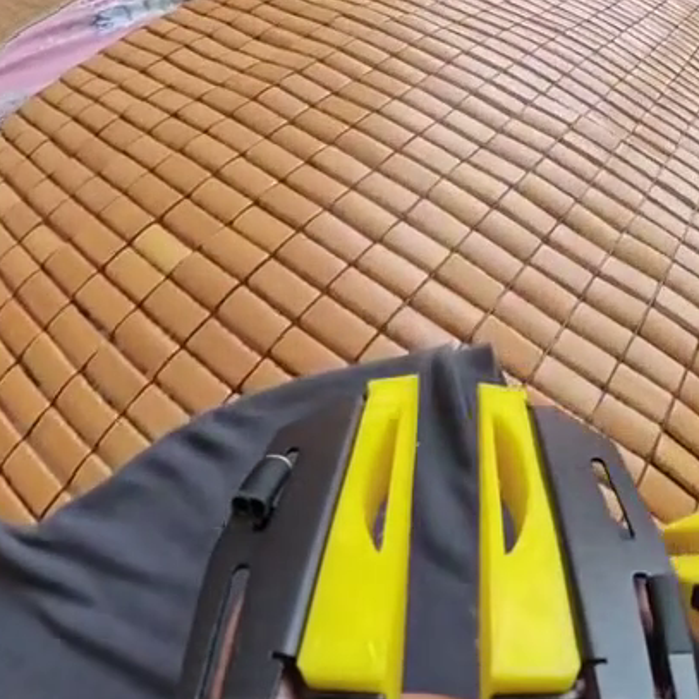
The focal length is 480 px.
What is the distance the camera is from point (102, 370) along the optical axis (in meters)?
0.256

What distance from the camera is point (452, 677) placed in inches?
6.98

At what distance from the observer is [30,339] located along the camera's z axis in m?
0.266

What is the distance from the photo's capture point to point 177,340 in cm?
26.2
